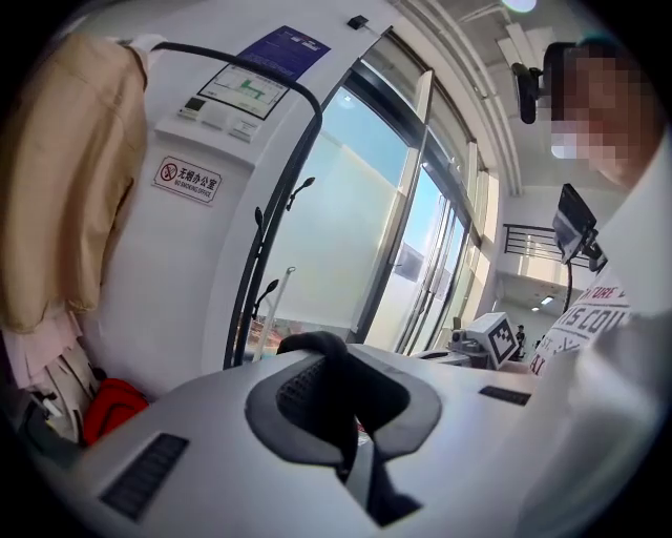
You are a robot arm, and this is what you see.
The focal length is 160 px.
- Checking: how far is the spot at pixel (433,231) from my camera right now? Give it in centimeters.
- 163.7 centimeters.
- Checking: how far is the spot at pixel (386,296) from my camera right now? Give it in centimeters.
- 141.7 centimeters.
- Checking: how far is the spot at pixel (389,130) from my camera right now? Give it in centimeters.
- 114.0 centimeters.
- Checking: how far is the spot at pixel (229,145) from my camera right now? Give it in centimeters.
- 39.0 centimeters.
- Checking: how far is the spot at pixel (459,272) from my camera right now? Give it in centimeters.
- 207.9 centimeters.
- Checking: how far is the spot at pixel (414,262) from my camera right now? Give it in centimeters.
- 152.9 centimeters.
